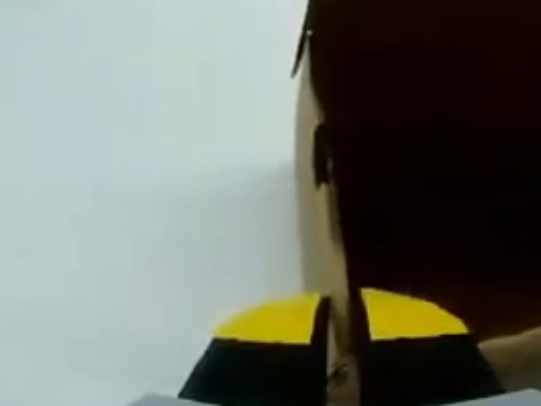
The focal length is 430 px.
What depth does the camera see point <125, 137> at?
27.4 cm
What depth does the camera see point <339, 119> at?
23.3 cm
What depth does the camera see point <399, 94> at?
22.4 cm
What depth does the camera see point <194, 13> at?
36.2 cm
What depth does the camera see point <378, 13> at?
18.8 cm
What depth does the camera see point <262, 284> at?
22.2 cm
